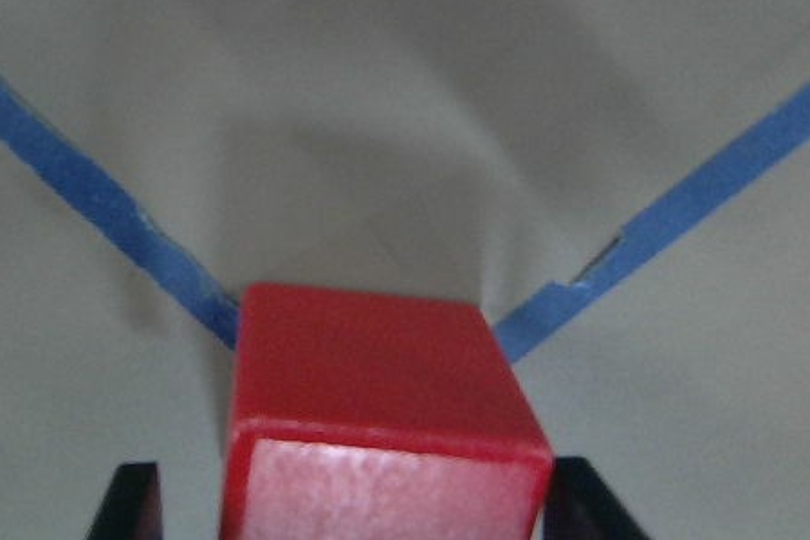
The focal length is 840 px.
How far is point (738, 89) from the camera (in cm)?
15.7
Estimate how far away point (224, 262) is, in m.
0.169
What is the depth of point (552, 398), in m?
0.180
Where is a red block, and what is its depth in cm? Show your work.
Position in the image: (388, 456)
Edge pixels: (229, 453), (545, 484)
Size in pixels = sqrt((545 - 229)^2 + (484 - 453)^2) = 318 px
Physical size: about 4.8 cm
Distance = focal length * physical size / size in pixels = 840 * 4.8 / 318 = 12.7 cm
